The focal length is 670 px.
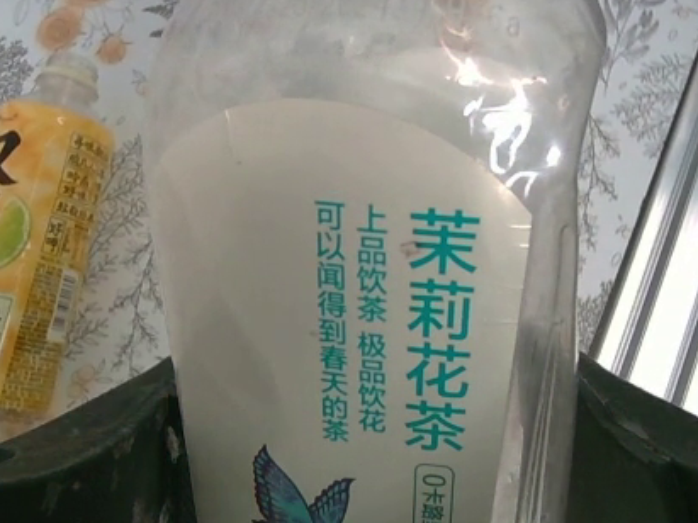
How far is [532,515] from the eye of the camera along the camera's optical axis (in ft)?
0.277

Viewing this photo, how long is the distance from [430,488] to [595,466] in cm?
2.4

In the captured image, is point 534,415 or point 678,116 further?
point 678,116

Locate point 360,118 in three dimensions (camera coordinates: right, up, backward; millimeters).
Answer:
(1, 14, -63)

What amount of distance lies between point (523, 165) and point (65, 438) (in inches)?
2.39

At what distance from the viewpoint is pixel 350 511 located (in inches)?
3.17

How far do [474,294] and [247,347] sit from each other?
0.086 ft

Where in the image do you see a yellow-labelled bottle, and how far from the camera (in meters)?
(2, 265), 0.322 meters

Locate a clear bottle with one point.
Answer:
(384, 179)

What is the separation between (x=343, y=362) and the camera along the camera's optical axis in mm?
73

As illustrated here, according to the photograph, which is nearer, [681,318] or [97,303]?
[681,318]

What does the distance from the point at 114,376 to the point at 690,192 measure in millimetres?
334

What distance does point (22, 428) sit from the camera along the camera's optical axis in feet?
1.061

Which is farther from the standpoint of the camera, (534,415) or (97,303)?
(97,303)

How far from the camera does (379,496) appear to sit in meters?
0.079

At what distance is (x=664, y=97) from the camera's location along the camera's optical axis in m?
0.379

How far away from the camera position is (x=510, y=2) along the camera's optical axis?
6.7 centimetres

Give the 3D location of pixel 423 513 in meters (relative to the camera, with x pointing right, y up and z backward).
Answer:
(0.009, -0.030, -0.079)

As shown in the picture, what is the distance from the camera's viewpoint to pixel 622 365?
1.128 feet
